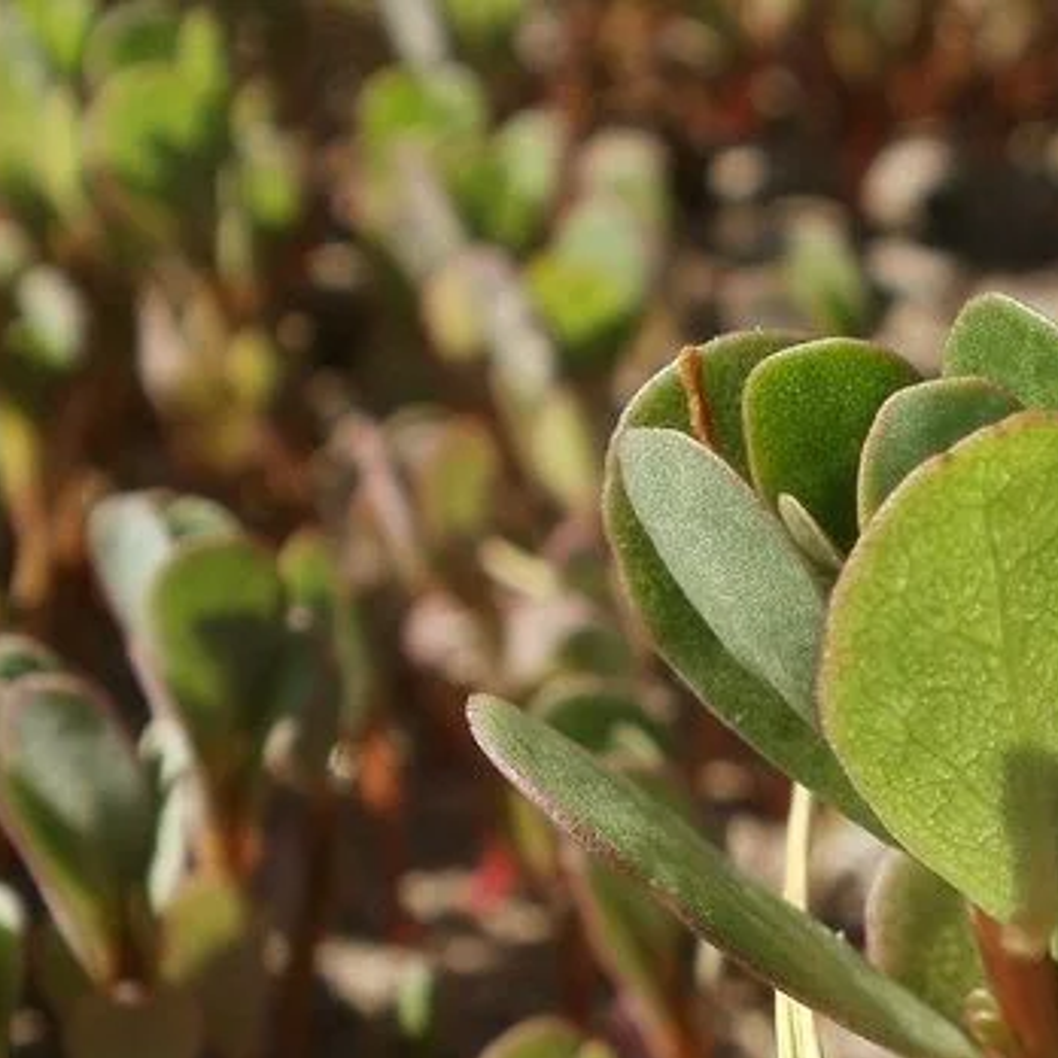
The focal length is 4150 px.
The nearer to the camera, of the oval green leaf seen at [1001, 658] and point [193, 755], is the oval green leaf seen at [1001, 658].
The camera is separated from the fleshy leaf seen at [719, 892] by 13 centimetres.
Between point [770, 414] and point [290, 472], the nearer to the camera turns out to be point [770, 414].
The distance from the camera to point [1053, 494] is 12 centimetres.
